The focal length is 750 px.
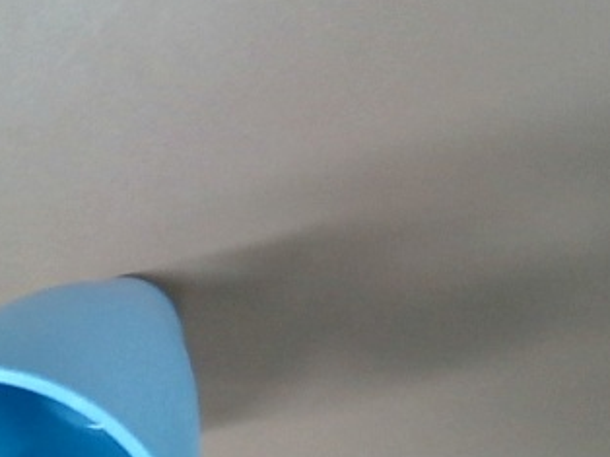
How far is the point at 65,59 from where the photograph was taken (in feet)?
1.141

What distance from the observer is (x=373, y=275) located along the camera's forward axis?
1.233 feet

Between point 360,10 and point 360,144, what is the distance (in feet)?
0.200

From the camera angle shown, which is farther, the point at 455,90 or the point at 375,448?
the point at 375,448

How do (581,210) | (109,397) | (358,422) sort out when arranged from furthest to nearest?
(358,422) > (581,210) > (109,397)

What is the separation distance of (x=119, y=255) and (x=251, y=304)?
7.1cm

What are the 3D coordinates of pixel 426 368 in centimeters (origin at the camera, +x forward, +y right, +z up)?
(38.8, 6.1, -7.1)

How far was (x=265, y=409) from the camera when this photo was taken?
39.2 centimetres

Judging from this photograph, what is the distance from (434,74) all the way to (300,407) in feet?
0.588

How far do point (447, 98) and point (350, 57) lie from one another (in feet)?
0.161

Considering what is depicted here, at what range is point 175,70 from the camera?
1.150 feet

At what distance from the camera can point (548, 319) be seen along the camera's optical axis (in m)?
0.383

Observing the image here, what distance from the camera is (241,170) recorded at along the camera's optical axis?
0.362 metres

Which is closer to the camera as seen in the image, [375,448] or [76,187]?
[76,187]

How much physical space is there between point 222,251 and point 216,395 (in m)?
0.078

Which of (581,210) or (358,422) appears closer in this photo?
(581,210)

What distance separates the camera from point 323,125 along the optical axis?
35.8cm

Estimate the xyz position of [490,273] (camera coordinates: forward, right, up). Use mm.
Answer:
(377, 90, -22)

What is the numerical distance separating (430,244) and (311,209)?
0.060 metres

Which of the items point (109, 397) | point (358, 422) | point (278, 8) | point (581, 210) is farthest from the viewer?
point (358, 422)

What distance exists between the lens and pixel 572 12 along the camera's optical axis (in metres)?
0.349

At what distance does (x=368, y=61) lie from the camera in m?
0.352

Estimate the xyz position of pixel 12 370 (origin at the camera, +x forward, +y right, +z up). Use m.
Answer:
(0.131, -0.053, -0.026)
